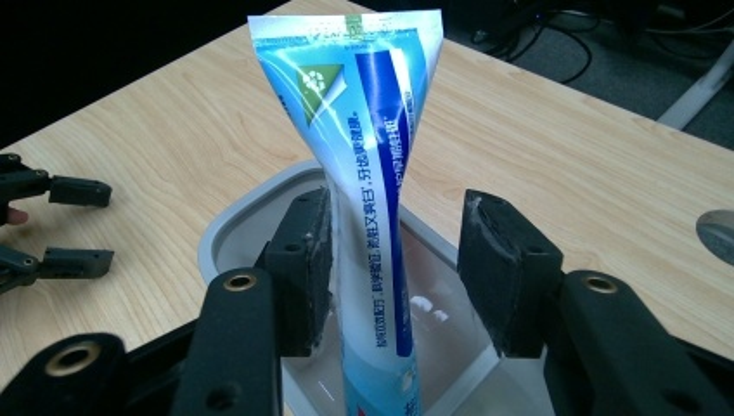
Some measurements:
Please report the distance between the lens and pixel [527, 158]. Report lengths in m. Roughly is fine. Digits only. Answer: 0.31
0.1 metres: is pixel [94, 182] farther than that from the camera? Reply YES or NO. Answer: YES
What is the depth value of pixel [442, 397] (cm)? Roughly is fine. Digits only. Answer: 11
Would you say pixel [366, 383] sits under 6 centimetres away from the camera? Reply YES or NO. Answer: NO
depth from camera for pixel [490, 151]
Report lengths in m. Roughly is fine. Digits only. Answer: 0.32
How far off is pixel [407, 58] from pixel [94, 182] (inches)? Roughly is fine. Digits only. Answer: 12
